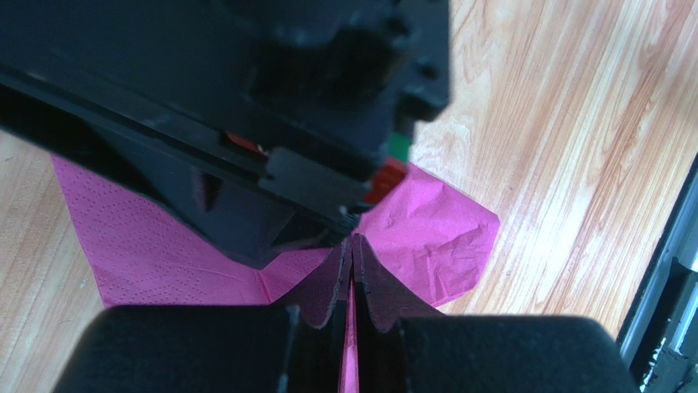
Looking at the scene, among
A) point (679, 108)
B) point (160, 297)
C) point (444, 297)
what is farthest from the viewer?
point (679, 108)

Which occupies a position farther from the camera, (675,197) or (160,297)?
(675,197)

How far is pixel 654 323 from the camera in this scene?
24.0 centimetres

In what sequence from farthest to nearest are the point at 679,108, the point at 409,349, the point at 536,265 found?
the point at 679,108 → the point at 536,265 → the point at 409,349

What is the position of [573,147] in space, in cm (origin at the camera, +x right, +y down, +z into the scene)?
(12.3, -2.9, 19.7)

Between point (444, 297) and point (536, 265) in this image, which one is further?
point (536, 265)

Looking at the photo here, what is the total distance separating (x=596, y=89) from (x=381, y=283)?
186 millimetres

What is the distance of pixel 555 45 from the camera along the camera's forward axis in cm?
18.5

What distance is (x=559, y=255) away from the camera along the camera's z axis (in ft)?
0.665

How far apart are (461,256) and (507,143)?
6.3cm

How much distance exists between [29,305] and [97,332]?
13.6 cm

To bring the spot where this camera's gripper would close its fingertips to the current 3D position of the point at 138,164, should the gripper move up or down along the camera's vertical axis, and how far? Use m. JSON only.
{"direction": "up", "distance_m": 0.027}

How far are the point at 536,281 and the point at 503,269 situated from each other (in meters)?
0.025

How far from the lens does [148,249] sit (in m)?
0.135

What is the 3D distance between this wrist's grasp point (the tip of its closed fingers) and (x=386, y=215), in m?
0.021

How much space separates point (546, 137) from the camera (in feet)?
0.623

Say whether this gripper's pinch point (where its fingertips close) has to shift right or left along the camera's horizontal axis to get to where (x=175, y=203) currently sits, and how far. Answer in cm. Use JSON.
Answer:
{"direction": "left", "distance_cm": 4.4}

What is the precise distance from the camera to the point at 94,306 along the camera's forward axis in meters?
0.133

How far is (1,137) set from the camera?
0.118m

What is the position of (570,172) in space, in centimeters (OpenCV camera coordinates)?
(12.2, -1.6, 19.8)

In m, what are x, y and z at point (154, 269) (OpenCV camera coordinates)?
(-0.078, 0.027, 0.137)

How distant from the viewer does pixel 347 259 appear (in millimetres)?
114

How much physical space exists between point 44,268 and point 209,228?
8.0cm

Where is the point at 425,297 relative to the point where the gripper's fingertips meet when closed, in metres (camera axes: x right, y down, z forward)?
(0.035, 0.028, 0.022)

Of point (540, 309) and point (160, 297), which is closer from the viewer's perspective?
point (160, 297)

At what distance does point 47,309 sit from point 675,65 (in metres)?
0.343

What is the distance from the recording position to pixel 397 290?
8.9cm
